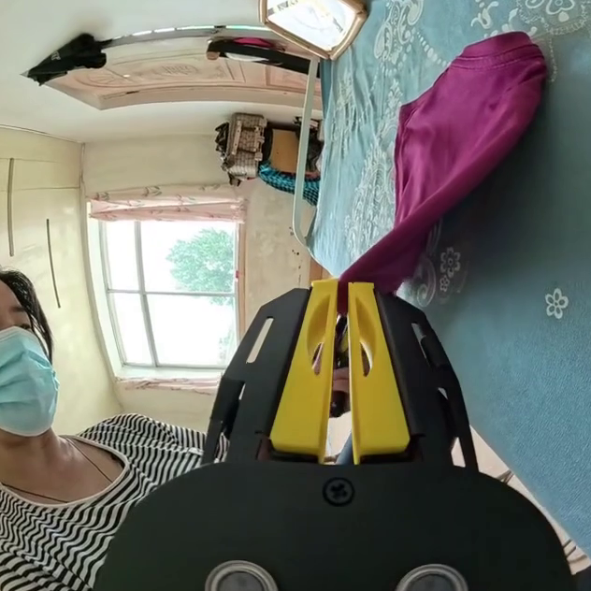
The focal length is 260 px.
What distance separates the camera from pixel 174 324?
4118mm

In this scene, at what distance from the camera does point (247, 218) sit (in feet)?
11.29

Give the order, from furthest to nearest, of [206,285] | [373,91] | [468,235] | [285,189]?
[206,285] → [285,189] → [373,91] → [468,235]

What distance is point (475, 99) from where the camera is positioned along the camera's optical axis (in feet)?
0.69

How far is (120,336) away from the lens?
161.78 inches

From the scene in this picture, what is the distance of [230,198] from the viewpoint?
3.24m

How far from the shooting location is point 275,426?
0.07 m

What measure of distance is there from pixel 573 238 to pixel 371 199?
0.49m

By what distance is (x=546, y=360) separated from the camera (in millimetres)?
163

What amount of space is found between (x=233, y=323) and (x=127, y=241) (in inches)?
81.67

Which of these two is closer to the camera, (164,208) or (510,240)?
(510,240)

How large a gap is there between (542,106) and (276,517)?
349 mm

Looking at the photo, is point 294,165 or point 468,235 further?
point 294,165

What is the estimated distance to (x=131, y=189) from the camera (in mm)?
3069

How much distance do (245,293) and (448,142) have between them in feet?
12.14

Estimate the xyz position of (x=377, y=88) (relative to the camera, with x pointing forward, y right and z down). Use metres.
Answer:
(0.530, 0.190, -0.539)

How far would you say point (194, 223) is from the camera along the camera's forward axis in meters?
3.51

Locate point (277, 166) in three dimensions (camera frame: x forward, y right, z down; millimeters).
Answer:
(2501, -220, -1301)

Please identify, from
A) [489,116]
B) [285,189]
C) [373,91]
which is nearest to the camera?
[489,116]

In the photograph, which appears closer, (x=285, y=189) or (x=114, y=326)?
(x=285, y=189)

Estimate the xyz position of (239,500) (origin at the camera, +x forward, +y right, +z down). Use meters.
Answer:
(0.045, -0.013, 0.042)

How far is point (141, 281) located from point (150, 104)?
2635 millimetres

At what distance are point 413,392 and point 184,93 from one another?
104.96 inches
